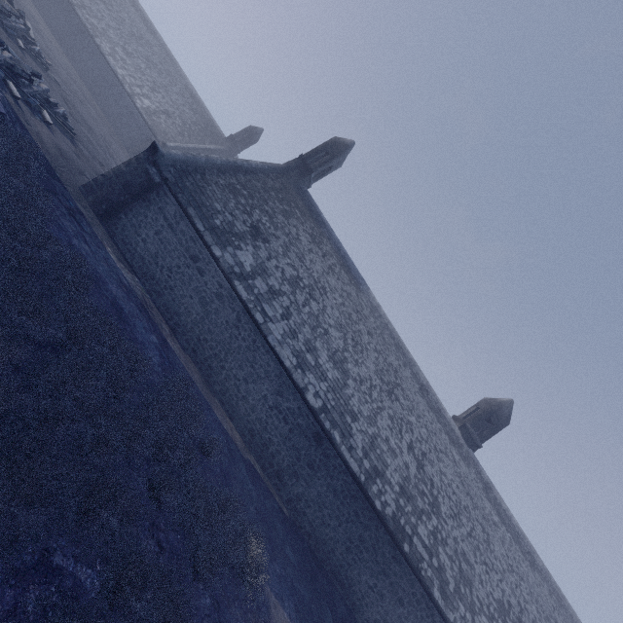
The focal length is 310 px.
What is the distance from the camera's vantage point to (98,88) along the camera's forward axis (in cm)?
2777

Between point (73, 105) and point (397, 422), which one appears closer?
point (397, 422)

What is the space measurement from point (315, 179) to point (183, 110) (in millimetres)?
22008

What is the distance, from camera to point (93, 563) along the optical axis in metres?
4.05

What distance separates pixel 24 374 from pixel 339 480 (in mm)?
10683

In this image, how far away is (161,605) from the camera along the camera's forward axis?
4.14 metres

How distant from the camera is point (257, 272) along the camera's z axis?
42.7ft

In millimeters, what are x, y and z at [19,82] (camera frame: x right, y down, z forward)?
(-11005, -8653, 11758)

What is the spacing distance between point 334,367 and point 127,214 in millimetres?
10263

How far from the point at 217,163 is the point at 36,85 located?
708cm

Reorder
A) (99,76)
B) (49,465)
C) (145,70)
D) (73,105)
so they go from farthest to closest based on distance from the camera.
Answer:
1. (145,70)
2. (99,76)
3. (73,105)
4. (49,465)

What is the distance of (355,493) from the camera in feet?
39.4

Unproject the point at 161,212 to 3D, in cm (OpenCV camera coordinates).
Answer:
(-576, -378, 1193)

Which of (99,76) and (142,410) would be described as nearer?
(142,410)

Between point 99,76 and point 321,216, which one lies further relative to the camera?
point 99,76

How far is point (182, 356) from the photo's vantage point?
11.1m

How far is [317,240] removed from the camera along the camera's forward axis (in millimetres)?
17266

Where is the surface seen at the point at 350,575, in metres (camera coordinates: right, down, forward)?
(1.50, 10.08, 11.88)

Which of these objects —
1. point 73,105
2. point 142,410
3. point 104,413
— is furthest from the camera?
point 73,105

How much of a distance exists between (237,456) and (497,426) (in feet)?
55.1

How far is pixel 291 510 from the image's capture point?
11820 millimetres

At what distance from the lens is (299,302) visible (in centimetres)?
1398

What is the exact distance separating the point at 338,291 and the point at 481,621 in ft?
51.3
